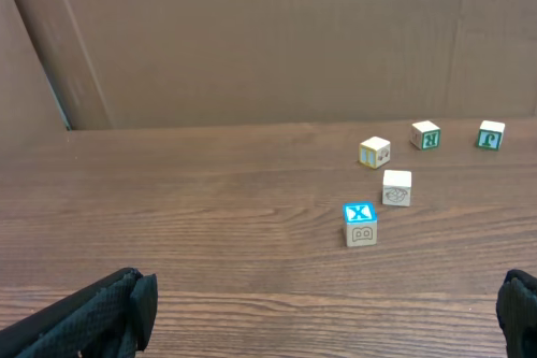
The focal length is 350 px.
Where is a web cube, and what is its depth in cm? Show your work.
Position in the image: (359, 211)
Edge pixels: (359, 202), (361, 245)
Size in pixels = √((361 − 359)² + (245 − 202)²) = 43 px
Physical size ≈ 4.2 cm
Distance = focal length × physical size ÷ size in pixels = 350 × 4.2 ÷ 43 = 34.2 cm
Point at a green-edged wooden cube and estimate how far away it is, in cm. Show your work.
Position in the image: (490, 137)
Edge pixels: (487, 149), (493, 121)
Size in pixels = √((493 − 487)² + (149 − 121)²) = 29 px
Physical size ≈ 3.9 cm
Distance = focal length × physical size ÷ size in pixels = 350 × 3.9 ÷ 29 = 47.1 cm
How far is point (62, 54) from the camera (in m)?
0.666
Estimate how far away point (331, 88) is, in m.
0.617
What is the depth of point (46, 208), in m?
0.448
